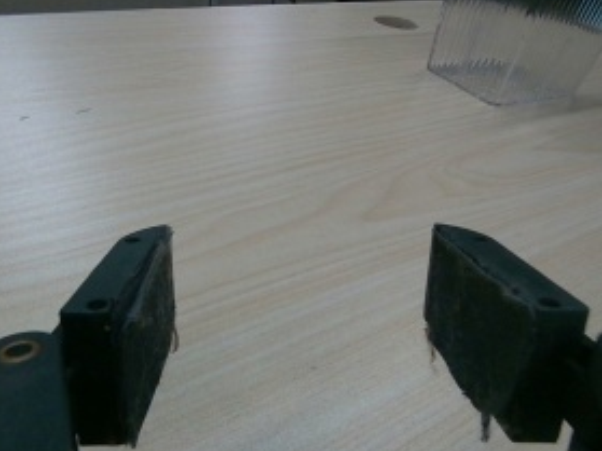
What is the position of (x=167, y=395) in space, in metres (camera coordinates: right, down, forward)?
(-0.040, 0.051, 0.137)

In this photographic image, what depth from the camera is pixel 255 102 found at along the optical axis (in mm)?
308

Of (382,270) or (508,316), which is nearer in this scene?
(508,316)

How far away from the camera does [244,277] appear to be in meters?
0.181

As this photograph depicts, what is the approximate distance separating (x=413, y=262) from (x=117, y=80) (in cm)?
22.6

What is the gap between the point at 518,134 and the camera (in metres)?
0.329

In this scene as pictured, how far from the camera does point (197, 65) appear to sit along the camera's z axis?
34.3cm

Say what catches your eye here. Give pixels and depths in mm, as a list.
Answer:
- cup [525,31]: 326 mm

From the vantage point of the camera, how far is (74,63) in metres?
0.316

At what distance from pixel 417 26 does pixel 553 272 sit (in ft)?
1.273

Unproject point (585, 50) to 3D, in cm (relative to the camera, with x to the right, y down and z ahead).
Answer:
(21.3, -13.2, 36.7)

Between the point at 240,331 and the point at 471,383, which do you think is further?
the point at 240,331

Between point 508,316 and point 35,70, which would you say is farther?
point 35,70

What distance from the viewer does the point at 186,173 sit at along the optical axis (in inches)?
9.10

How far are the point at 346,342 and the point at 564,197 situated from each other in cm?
17.5

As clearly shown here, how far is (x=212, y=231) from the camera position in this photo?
19.9 cm

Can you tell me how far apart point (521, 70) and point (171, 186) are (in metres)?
0.271

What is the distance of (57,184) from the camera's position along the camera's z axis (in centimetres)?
20.7
